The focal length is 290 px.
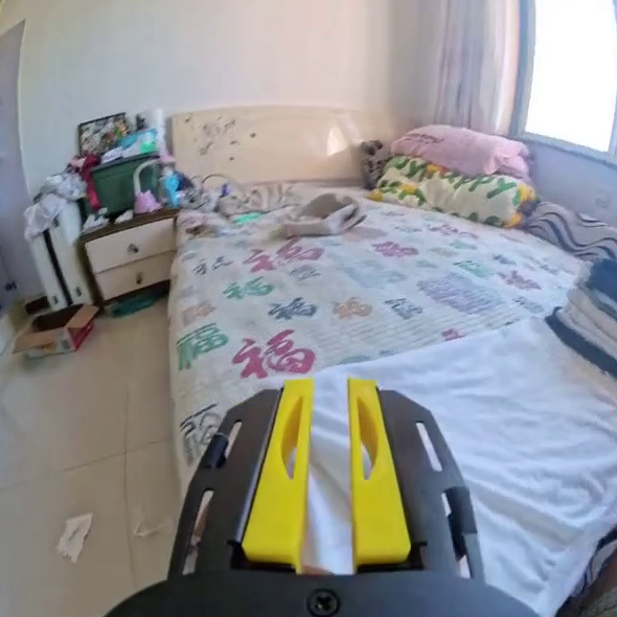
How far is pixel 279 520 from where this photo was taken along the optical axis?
0.192ft

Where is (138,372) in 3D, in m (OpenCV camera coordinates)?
(-0.832, 0.275, 1.273)

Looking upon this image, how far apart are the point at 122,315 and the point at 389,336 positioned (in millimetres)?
1869

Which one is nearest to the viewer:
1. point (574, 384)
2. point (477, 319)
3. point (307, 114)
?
point (574, 384)

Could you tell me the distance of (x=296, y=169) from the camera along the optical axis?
2417 mm

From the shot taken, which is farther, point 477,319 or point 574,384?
point 477,319

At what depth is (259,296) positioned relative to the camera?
0.701m

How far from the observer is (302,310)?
628 mm

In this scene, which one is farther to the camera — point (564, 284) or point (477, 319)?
point (564, 284)

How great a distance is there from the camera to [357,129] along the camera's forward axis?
244.5 centimetres

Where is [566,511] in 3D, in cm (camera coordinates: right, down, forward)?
(31.3, 22.7, 20.4)

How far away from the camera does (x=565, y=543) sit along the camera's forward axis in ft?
0.570

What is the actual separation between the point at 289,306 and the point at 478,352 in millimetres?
401

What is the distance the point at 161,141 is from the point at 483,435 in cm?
240.2

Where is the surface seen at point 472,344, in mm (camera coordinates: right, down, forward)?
(315, 59, 506)

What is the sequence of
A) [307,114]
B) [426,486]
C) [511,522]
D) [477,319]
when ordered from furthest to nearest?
[307,114] → [477,319] → [511,522] → [426,486]

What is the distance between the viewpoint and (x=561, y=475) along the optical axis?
247 millimetres

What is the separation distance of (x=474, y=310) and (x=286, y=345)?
0.439 m

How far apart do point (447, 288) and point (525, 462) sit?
1.648ft

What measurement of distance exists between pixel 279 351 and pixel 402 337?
22.9 cm

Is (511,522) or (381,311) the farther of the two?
(381,311)

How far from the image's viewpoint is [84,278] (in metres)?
1.667

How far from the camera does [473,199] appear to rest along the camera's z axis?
5.110 ft
